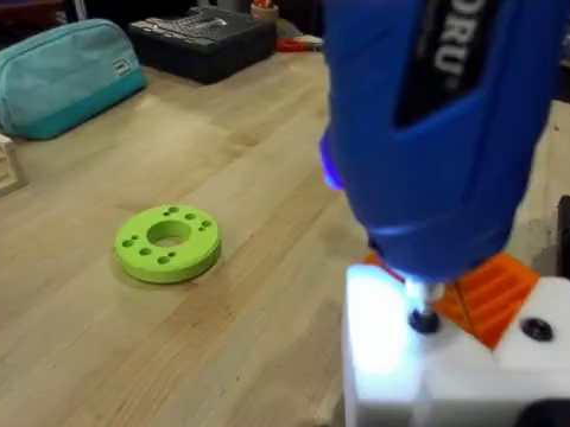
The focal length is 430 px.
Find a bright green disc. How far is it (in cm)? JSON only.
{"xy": [169, 237], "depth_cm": 40.5}
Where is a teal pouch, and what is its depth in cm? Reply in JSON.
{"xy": [61, 76], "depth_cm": 52.7}
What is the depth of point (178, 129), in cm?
57.7
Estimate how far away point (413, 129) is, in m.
0.08
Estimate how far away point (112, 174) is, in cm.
47.9
